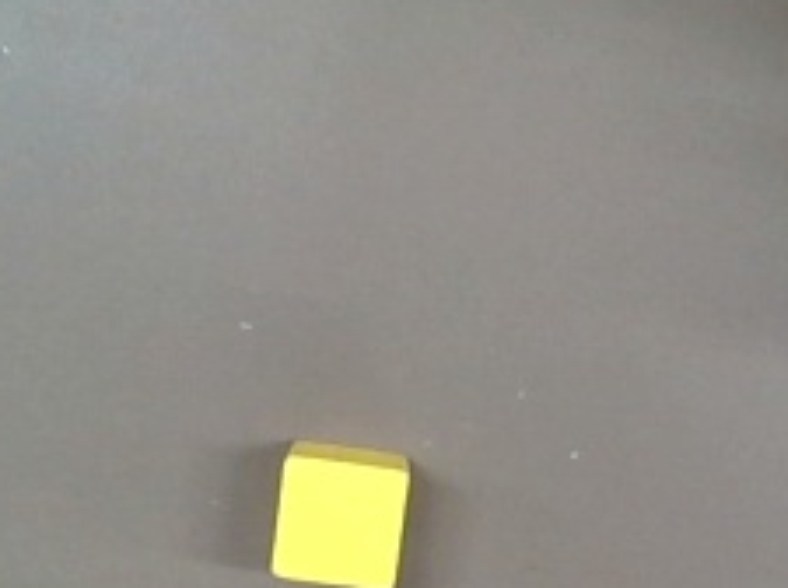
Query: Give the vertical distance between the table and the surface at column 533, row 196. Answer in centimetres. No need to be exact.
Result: It's 0 centimetres up.
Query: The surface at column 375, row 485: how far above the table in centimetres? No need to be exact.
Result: Its height is 5 centimetres.
